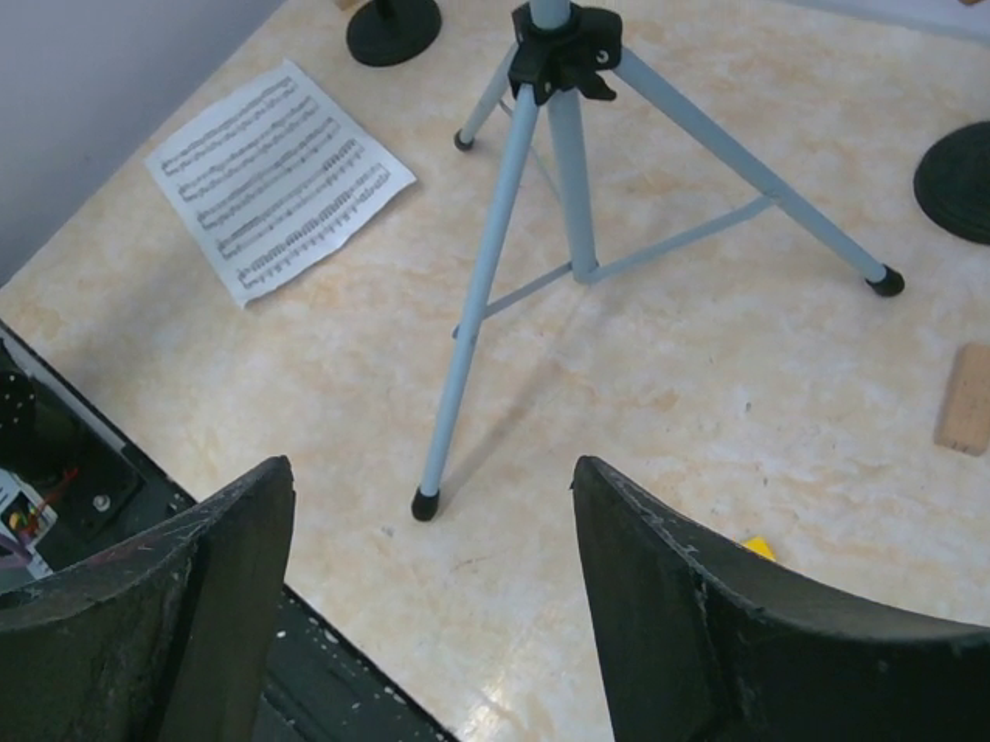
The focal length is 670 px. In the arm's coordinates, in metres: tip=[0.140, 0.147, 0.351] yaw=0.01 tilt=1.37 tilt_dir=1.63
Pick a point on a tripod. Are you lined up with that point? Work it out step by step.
Tripod: pixel (565, 34)
Spot straight below the gripper: (562, 647)
Offset right in the image ≈ 0.044 m
Offset up in the image ≈ 0.249 m
Image right, in the arm's axes = (cos(yaw), sin(yaw)) = (cos(0.01), sin(0.01)) = (1.000, 0.010)
Image up, in the arm's axes = (-sin(yaw), cos(yaw)) = (-0.010, 1.000)
Move = offset right × image right + offset up × image up = 0.044 × (1.000, 0.010) + 0.249 × (-0.010, 1.000) = (0.042, 0.249) m
Goal = tip + move = (0.140, 0.147) + (0.042, 0.249) = (0.182, 0.396) m
Distance to move = √(0.042² + 0.249²) = 0.253 m
Lined up (within 0.02 m)? 0.253 ≥ 0.02, so no
